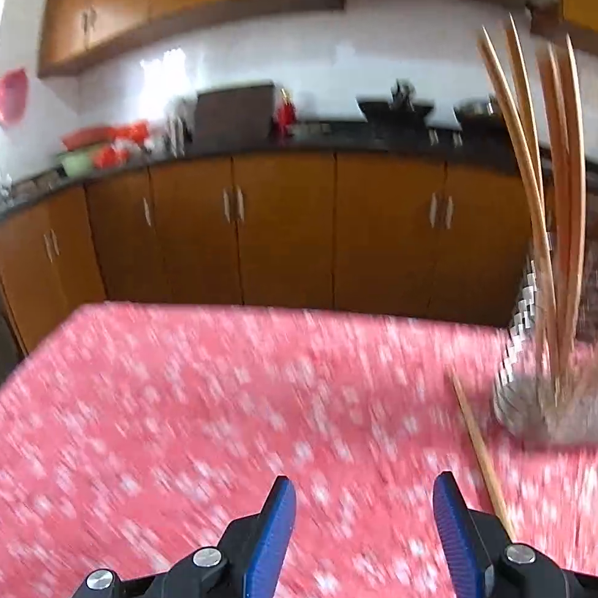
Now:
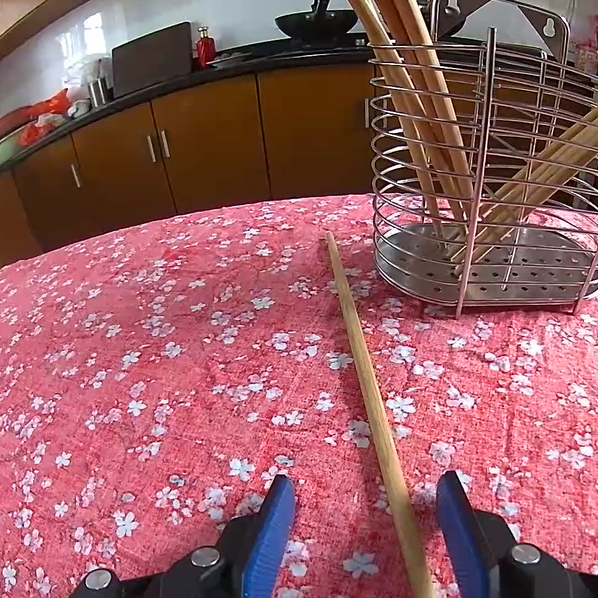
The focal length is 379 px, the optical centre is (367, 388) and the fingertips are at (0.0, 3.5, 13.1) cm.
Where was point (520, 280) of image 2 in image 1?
[587, 425]
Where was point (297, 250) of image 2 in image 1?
[428, 380]
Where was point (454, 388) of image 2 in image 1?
[546, 504]
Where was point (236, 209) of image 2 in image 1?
[363, 322]
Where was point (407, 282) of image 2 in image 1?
[518, 420]
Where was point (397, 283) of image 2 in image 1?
[511, 423]
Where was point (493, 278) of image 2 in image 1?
[573, 423]
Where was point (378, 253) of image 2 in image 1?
[495, 396]
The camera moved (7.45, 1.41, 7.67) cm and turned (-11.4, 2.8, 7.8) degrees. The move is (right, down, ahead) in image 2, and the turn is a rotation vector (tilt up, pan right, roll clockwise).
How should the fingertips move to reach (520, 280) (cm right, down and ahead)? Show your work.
Same point in image 1: (587, 425)
Lens distortion: too large to triangulate
Depth: about 19.5 cm
Right of the camera: about 8.6 cm
Down from the camera: about -6.0 cm
From the fingertips = (right, down, depth) - fingertips = (8.6, -6.0, 19.5) - (0.0, 3.5, 13.1) = (8.6, -9.5, 6.4) cm
Between the fingers? no
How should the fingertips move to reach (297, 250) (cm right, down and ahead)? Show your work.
Same point in image 1: (428, 380)
Lens distortion: small
Corrected for the turn = (428, 380) rotated by (11.4, -2.8, -7.8) degrees = (404, 297)
Shift in x = 404 - 297 = 107 px
Pixels from centre = 404 - 367 = 37 px
Depth = (focal length * move right - pixels from centre * move ahead) / shift = (379 * 7.45 - 37 * 7.67) / 107 = (2823.55 - 283.79) / 107 = 2539.76 / 107 = 23.7 cm
Right of the camera: about -4.6 cm
Down from the camera: about -9.1 cm
From the fingertips = (right, down, depth) - fingertips = (-4.6, -9.1, 23.7) - (0.0, 3.5, 13.1) = (-4.6, -12.6, 10.6) cm
Between the fingers? no
